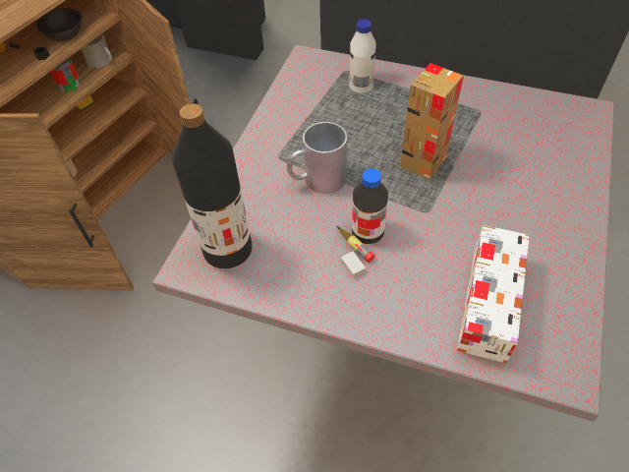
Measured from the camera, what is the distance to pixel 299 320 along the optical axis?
2.979 ft

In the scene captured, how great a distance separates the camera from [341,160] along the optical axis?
1013 millimetres

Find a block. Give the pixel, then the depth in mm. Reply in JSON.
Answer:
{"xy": [353, 265], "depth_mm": 951}

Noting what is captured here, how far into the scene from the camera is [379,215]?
93.7cm

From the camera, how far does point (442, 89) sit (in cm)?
93.0

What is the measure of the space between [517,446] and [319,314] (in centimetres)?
101.2

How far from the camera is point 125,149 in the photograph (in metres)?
2.143

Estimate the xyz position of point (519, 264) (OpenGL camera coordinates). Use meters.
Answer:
(0.317, -0.043, -0.875)

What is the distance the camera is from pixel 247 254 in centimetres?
97.5

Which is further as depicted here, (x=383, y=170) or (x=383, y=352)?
(x=383, y=170)

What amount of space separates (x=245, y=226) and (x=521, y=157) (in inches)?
22.21

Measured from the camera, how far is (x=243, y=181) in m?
1.092

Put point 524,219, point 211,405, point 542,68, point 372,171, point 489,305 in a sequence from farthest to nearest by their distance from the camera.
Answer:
point 211,405 > point 542,68 > point 524,219 > point 372,171 > point 489,305

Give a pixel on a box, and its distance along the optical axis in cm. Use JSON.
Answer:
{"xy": [494, 295], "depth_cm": 84.3}

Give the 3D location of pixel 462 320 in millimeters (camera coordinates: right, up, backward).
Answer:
(234, -133, -896)

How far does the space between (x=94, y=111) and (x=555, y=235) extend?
1672 millimetres

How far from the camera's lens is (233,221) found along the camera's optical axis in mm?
887

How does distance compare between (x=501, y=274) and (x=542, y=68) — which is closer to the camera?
(x=501, y=274)

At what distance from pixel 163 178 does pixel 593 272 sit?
173.4cm
